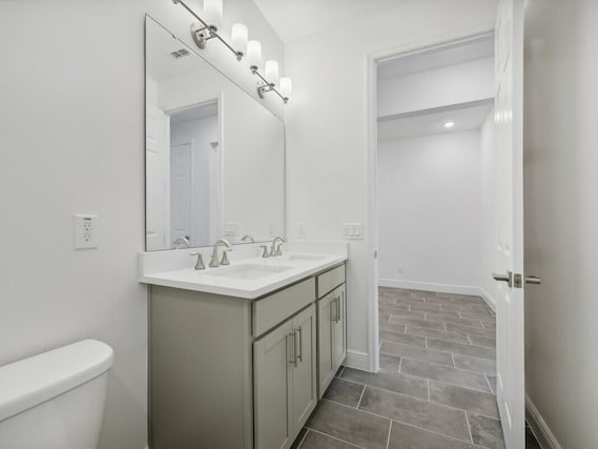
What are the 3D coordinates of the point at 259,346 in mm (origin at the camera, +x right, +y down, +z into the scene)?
(-152, 455, 1031)

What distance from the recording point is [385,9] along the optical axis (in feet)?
6.72

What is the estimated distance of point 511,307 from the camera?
1.26 meters

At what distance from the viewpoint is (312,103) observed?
227 centimetres

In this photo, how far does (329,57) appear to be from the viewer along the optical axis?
2.21 m

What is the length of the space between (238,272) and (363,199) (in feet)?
3.49

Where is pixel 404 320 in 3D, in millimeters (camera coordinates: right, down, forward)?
(1143, 1050, 3107)

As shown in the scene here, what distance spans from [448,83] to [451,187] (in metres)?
1.84

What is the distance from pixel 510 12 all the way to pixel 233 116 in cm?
147

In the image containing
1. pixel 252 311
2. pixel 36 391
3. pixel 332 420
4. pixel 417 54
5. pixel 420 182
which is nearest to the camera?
pixel 36 391

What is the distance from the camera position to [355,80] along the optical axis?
2114mm

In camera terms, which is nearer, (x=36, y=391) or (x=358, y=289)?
(x=36, y=391)

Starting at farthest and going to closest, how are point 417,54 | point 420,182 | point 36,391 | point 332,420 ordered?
point 420,182 → point 417,54 → point 332,420 → point 36,391

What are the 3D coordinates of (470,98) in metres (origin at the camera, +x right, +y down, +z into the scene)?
(1.62, -1.20, 2.72)

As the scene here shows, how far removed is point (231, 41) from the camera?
1706mm

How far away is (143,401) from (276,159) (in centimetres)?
177

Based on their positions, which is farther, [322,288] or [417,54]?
[417,54]

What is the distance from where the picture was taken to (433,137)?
4.31 meters

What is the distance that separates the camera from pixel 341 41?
85.6 inches

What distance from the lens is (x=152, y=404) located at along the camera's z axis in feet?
3.93

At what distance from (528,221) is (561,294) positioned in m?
0.50

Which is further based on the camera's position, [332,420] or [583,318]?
[332,420]

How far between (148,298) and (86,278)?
0.94ft
